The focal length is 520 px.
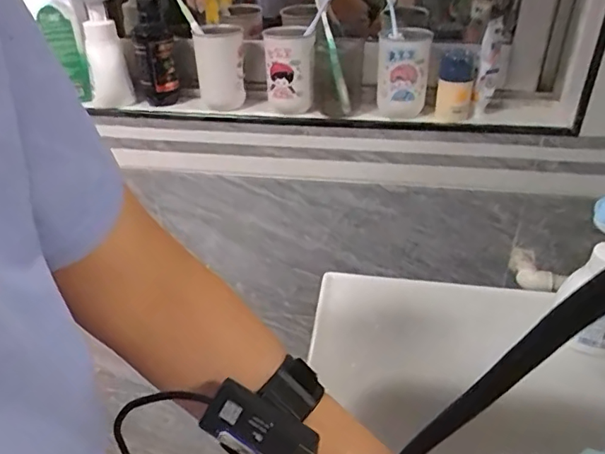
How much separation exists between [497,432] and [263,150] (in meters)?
0.543

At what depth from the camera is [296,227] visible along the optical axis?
943mm

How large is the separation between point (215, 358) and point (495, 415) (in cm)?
49.5

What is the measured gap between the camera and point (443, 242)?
2.998 ft

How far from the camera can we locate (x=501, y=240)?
2.938ft

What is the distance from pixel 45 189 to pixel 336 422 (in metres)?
0.236

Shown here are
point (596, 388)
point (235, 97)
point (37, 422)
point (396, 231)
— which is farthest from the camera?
point (396, 231)

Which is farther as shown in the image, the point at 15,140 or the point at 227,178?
the point at 227,178

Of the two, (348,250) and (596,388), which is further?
(348,250)

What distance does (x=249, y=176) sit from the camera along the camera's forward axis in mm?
891

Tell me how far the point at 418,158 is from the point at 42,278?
0.681 meters

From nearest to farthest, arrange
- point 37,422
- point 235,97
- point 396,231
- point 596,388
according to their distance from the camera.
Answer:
point 37,422
point 596,388
point 235,97
point 396,231

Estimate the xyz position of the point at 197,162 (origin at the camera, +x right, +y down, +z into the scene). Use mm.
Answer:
(-179, -110, 889)

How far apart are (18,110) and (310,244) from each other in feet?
2.454

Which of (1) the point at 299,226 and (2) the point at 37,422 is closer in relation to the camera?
(2) the point at 37,422

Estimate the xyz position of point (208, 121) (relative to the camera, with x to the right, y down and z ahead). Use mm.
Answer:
(-156, -175, 862)

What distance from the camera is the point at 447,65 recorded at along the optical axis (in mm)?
793

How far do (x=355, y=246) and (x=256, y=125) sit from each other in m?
0.278

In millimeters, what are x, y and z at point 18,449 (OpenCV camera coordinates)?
(-119, 93, 218)

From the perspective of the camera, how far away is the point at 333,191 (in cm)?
87.1

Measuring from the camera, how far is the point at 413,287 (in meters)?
0.723

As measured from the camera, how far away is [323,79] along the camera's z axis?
80.7 centimetres

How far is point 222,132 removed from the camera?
0.865m
